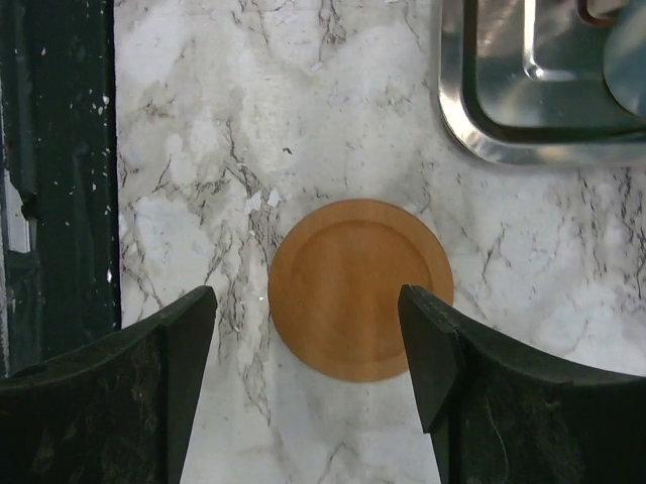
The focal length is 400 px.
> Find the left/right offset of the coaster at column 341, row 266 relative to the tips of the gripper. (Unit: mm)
16 mm to the right
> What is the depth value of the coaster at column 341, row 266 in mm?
around 195 mm
